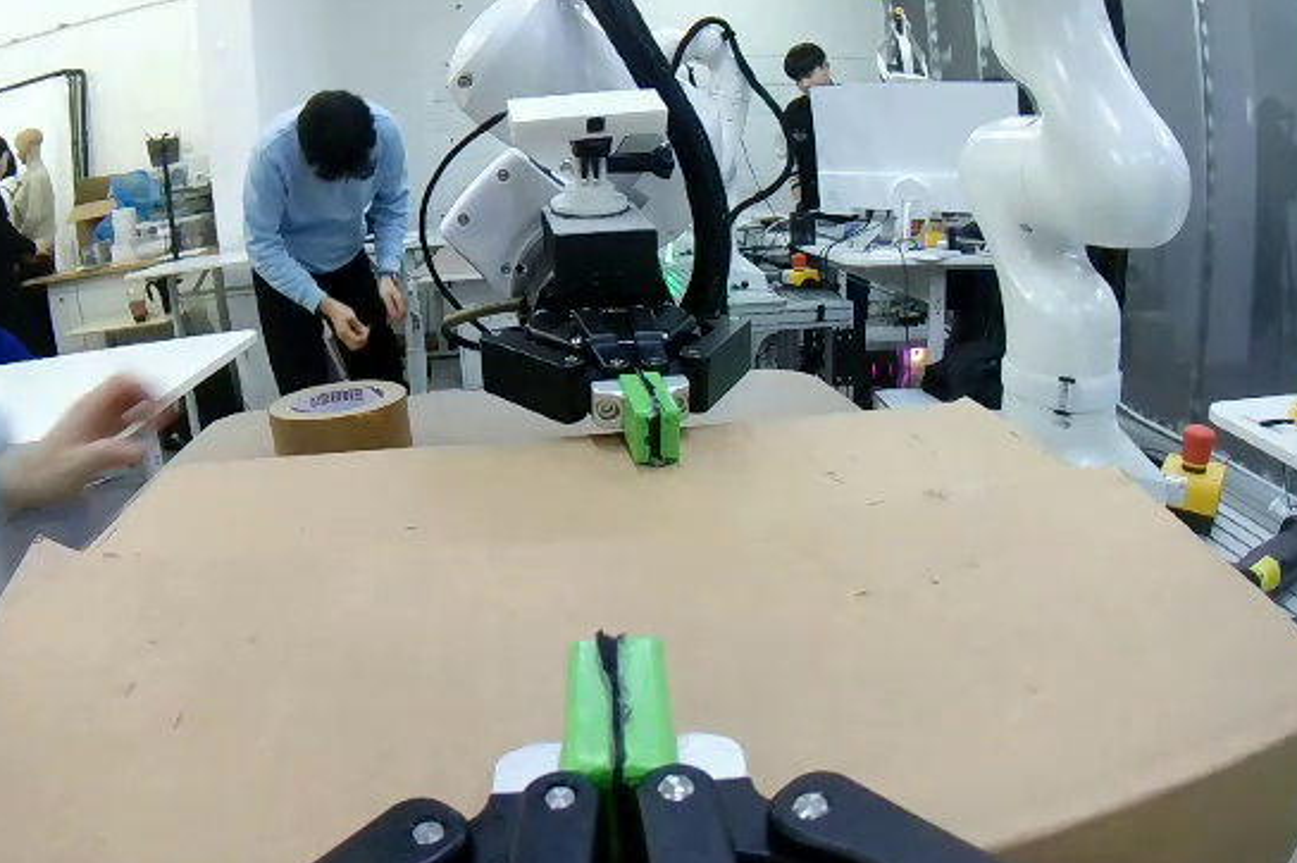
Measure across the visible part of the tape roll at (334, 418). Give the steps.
Real size ≈ 10.4 cm
Opposite edges: (270, 423), (408, 412)
Size in pixels = sqrt((408 - 270)^2 + (423 - 412)^2) = 138 px
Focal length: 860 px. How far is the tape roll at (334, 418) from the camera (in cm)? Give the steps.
Distance from the camera = focal length * real size / size in pixels = 860 * 10.4 / 138 = 64.8 cm
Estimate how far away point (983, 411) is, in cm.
33.6
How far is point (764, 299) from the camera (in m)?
2.246
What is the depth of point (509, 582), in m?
0.213
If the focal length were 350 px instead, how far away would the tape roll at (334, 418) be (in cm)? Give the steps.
Distance from the camera = focal length * real size / size in pixels = 350 * 10.4 / 138 = 26.4 cm
